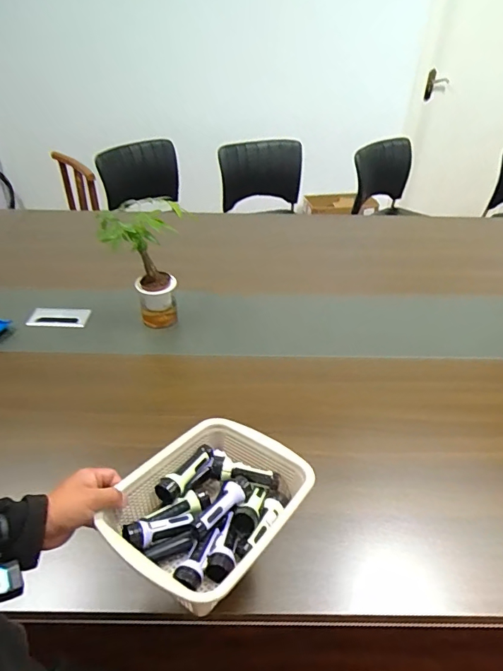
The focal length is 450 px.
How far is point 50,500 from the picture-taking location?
20.34 inches

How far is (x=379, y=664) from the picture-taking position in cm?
119.6

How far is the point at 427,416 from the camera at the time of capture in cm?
94.6

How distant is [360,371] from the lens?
1.030 meters

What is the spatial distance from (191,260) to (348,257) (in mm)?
497

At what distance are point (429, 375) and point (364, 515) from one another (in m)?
0.385

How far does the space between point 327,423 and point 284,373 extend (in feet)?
0.508

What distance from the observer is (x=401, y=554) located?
0.723m

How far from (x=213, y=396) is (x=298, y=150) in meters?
1.515

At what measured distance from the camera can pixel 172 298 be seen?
3.733 ft

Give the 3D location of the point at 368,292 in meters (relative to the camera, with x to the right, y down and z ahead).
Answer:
(0.364, -0.133, 1.394)

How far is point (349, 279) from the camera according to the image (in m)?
1.411

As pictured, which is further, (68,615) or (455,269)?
(455,269)

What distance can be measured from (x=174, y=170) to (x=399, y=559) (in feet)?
5.900

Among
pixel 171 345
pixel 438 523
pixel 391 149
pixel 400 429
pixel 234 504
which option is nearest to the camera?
pixel 234 504

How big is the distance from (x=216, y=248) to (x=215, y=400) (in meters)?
0.617

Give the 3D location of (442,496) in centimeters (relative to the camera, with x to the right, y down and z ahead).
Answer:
(34.4, 29.1, 80.6)

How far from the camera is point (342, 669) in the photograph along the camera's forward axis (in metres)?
1.191

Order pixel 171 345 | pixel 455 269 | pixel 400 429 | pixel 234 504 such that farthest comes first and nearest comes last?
pixel 455 269, pixel 171 345, pixel 400 429, pixel 234 504

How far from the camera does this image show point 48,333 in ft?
3.809

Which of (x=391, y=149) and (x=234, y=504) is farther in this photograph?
(x=391, y=149)

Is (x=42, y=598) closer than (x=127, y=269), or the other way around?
(x=42, y=598)

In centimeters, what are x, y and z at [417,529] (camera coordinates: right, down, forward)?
(28.1, 32.7, 75.6)
